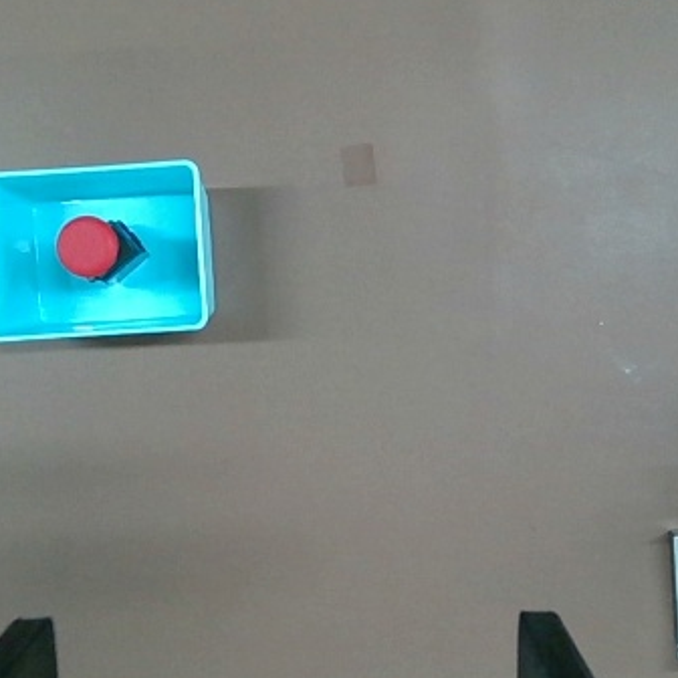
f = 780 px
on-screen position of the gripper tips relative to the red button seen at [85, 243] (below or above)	below
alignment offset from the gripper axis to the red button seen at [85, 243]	left by 0.148 m, up by 0.092 m
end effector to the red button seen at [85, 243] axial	0.327 m
